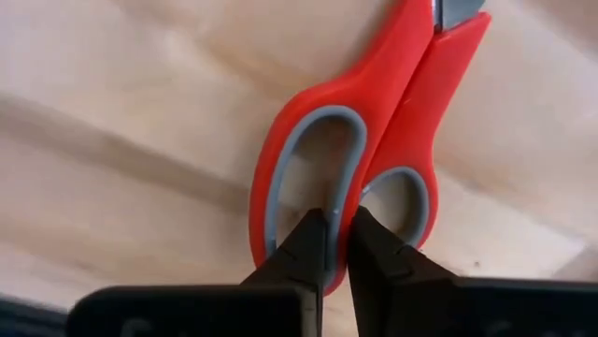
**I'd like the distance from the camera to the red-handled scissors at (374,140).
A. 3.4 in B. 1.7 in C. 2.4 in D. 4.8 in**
A

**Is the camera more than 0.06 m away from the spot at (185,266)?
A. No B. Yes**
B

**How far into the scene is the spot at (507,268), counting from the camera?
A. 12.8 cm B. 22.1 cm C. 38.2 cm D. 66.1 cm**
A

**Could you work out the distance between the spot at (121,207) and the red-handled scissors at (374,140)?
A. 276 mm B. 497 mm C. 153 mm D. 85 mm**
D

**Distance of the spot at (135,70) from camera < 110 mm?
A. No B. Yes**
B

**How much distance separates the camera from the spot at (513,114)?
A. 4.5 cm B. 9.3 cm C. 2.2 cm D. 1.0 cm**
B

